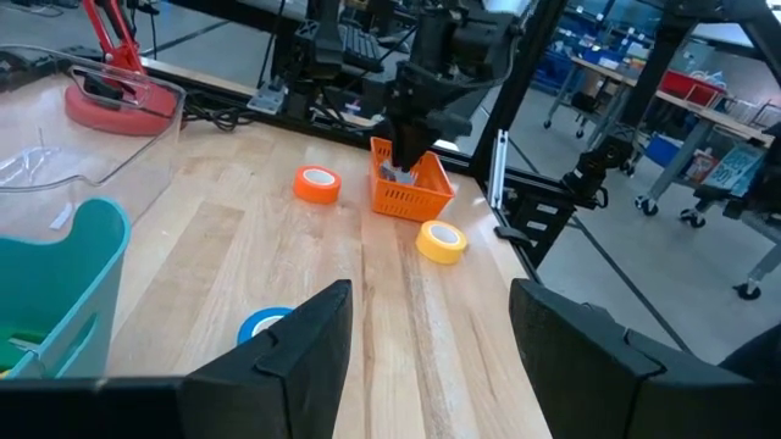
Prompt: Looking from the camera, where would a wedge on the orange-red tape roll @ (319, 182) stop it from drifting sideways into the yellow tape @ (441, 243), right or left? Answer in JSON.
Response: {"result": "right"}

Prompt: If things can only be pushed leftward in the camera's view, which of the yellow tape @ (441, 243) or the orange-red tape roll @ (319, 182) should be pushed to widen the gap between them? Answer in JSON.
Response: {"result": "the orange-red tape roll"}

